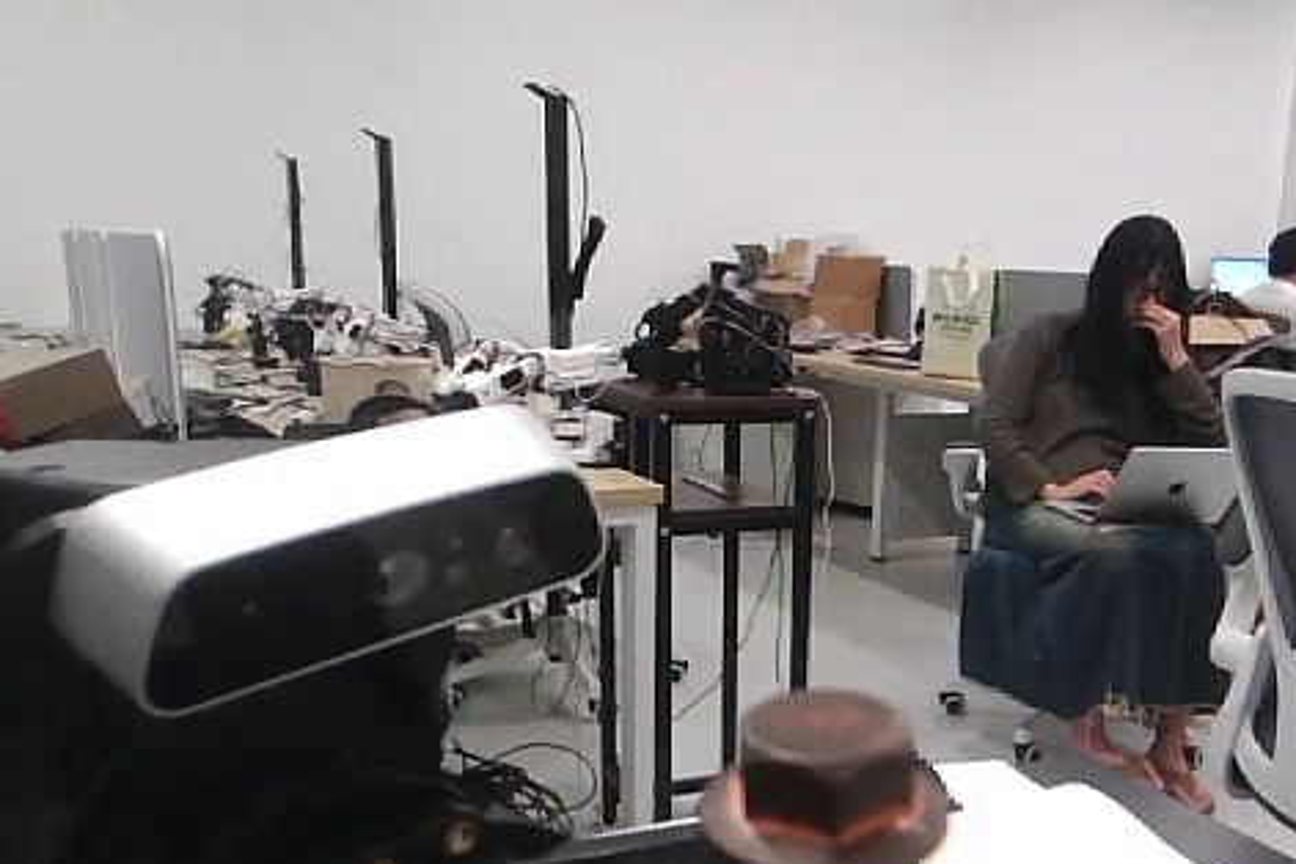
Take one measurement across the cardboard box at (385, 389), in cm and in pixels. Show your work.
Real size ≈ 15.2 cm
Edge pixels: (323, 389), (430, 389)
Apparent size = 430 − 323 = 107 px
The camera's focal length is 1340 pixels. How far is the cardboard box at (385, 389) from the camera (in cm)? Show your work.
Depth = focal length × real size ÷ apparent size = 1340 × 15.2 ÷ 107 = 190.4 cm
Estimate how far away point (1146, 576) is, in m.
2.89
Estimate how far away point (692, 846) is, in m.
0.23
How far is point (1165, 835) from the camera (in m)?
0.83
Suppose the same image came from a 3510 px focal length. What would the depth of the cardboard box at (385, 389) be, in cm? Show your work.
Depth = focal length × real size ÷ apparent size = 3510 × 15.2 ÷ 107 = 498.6 cm
